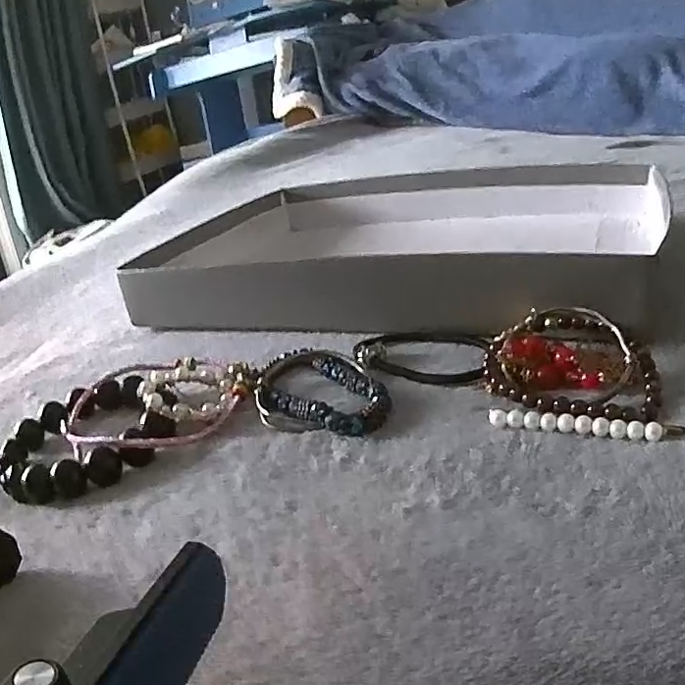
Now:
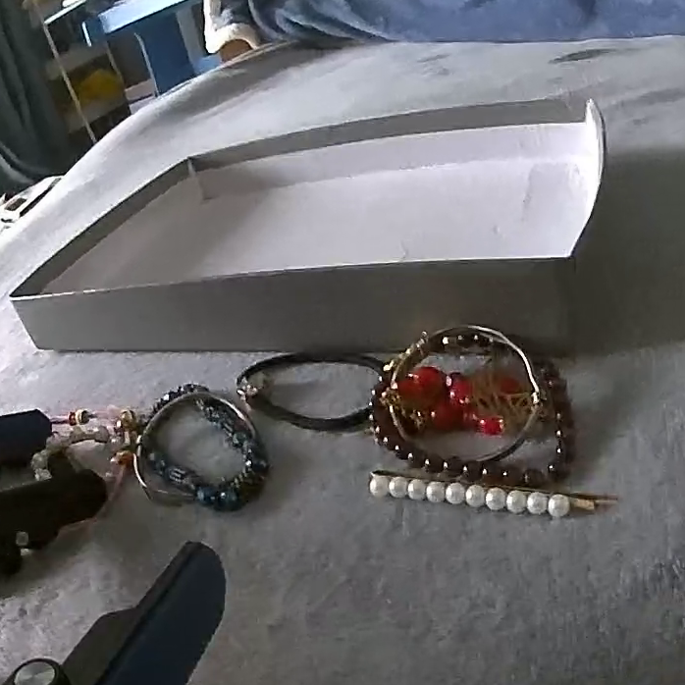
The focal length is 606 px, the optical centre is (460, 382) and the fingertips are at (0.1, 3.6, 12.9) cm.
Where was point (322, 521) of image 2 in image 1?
[446, 441]
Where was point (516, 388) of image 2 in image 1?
[609, 356]
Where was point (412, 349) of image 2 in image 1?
[520, 325]
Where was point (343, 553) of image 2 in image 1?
[470, 460]
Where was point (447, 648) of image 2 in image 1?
[574, 520]
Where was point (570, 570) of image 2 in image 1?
[668, 472]
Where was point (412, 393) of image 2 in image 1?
[522, 354]
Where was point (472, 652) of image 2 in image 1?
[596, 522]
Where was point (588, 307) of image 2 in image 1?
[661, 311]
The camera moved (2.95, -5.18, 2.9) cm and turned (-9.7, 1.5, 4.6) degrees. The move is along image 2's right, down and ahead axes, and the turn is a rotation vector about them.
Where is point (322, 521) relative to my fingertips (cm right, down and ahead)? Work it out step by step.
In image 1: (446, 441)
Lens distortion: small
Without the rotation = (446, 441) rotated by (9.7, -1.5, -4.6) degrees = (431, 340)
Parallax in y = 340 - 521 = -181 px
Pixels from centre = 340 - 382 = -42 px
Depth = (focal length × move down - pixels from centre × move ahead) / parallax = (606 × (-5.18) - (-42) × 2.9) / (-181) = (-3139.08 - (-121.8)) / (-181) = -3017.28 / (-181) = 16.7 cm
Right of the camera ≈ -4.0 cm
Down from the camera ≈ 4.0 cm
From the fingertips = (right, down, depth) - fingertips = (-4.0, 4.0, 16.7) - (0.1, 3.6, 12.9) = (-4.1, 0.4, 3.8) cm
If I closed now, would that point be between the fingertips? no
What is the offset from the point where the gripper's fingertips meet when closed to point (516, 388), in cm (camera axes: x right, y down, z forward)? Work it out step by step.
In image 1: (609, 356)
Lens distortion: small
Without the rotation = (609, 356) rotated by (9.7, -1.5, -4.6) degrees = (589, 240)
Parallax in y = 240 - 388 = -148 px
Pixels from centre = 240 - 382 = -142 px
Depth = (focal length × move down - pixels from centre × move ahead) / parallax = (606 × (-5.18) - (-142) × 2.9) / (-148) = (-3139.08 - (-411.8)) / (-148) = -2727.28 / (-148) = 18.4 cm
Right of the camera = (x - centre x) × depth / focal length = (516 - 460) × 18.4 / 606 = 1.7 cm
Down from the camera = (y - centre y) × depth / focal length = (388 - 382) × 18.4 / 606 = 0.2 cm
From the fingertips = (right, down, depth) - fingertips = (1.7, 0.2, 18.4) - (0.1, 3.6, 12.9) = (1.6, -3.4, 5.5) cm
If I closed now, would that point be between the fingertips? no
